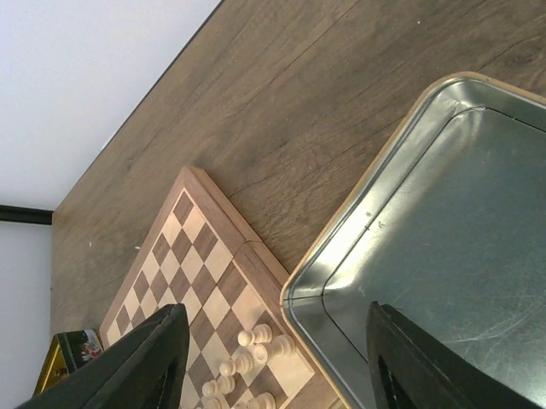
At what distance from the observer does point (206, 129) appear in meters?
0.41

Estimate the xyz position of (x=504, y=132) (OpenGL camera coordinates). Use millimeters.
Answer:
(142, 44, -200)

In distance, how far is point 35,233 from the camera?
31.94 inches

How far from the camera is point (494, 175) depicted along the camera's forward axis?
0.20 meters

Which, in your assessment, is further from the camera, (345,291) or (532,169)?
(345,291)

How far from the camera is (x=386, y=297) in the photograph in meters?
0.23

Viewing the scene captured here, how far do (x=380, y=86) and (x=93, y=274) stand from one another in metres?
0.56

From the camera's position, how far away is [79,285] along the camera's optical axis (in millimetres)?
615

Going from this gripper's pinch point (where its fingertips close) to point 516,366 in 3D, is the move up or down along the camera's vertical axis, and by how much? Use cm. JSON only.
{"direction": "down", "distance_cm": 5.6}

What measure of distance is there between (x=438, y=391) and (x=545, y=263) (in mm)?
174

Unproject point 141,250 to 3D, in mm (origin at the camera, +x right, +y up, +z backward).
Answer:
(-169, -59, -430)

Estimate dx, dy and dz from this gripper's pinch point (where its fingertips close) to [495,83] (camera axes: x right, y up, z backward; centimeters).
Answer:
(11.1, 9.5, -7.0)

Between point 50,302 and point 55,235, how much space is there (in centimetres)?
14.9

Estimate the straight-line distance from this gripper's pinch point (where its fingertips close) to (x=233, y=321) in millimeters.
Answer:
218

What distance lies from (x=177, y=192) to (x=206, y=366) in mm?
192

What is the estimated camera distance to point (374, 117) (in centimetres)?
26.3

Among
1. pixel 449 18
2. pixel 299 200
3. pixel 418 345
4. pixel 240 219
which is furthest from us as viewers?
pixel 240 219

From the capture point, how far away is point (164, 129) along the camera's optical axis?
488 mm

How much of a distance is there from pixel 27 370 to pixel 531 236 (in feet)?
2.90

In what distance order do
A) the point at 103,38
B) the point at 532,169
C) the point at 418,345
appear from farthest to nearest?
the point at 103,38
the point at 532,169
the point at 418,345

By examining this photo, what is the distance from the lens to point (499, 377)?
0.19m

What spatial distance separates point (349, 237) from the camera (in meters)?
0.24

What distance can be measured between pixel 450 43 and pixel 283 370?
269mm

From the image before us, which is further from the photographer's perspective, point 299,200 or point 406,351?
point 299,200

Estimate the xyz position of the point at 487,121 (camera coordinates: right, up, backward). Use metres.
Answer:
(0.136, 0.052, -0.207)

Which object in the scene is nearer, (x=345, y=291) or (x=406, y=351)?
(x=406, y=351)

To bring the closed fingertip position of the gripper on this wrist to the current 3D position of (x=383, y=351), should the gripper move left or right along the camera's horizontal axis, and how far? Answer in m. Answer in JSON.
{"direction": "right", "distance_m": 0.026}
